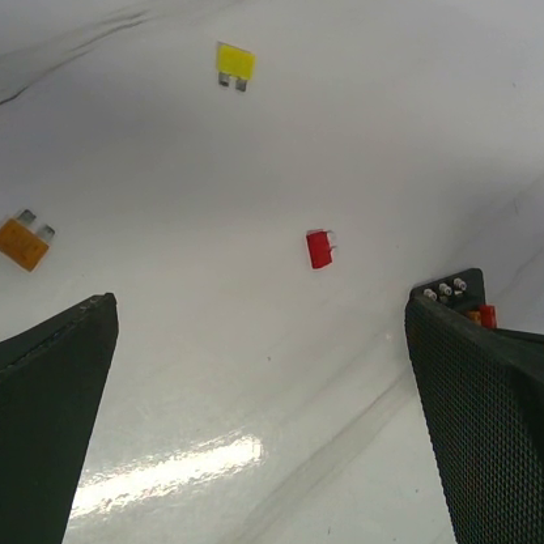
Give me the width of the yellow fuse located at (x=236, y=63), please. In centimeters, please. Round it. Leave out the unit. 2
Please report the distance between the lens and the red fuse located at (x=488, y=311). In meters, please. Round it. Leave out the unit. 0.32
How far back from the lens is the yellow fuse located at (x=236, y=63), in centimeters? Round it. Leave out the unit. 25
